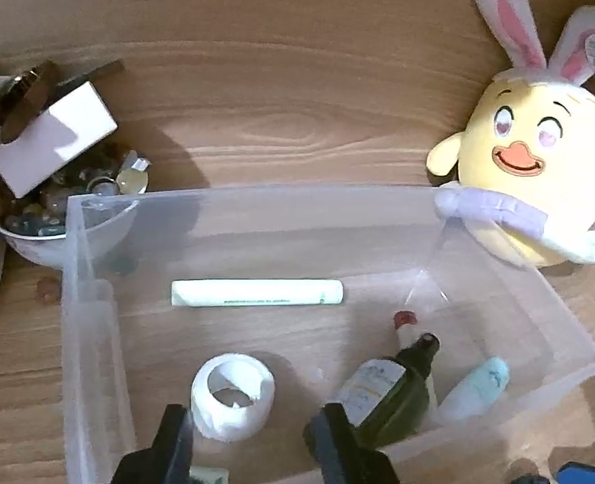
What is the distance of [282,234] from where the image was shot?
0.852ft

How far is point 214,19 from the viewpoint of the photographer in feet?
0.885

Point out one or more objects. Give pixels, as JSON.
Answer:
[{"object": "tape roll", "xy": [233, 406]}]

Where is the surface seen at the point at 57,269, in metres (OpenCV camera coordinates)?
(-0.149, 0.013, 0.235)

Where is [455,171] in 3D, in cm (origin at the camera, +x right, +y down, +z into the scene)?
(16.0, -7.6, 41.0)

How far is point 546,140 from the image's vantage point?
29.8 centimetres

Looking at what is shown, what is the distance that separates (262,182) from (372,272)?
0.127 meters

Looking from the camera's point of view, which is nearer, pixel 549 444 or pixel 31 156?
pixel 31 156

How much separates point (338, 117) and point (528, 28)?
0.671 feet

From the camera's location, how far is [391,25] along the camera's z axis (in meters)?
0.320

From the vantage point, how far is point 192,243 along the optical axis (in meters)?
0.239

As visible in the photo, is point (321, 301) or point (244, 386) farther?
point (321, 301)

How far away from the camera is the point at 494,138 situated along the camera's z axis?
13.24 inches

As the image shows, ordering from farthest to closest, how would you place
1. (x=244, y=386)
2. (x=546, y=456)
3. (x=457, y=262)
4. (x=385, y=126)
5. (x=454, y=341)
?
1. (x=385, y=126)
2. (x=457, y=262)
3. (x=454, y=341)
4. (x=546, y=456)
5. (x=244, y=386)

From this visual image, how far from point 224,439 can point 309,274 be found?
0.138 meters

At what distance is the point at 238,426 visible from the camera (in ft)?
0.572

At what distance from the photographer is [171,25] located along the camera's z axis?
26.0cm

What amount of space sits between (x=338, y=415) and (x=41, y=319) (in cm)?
20.6
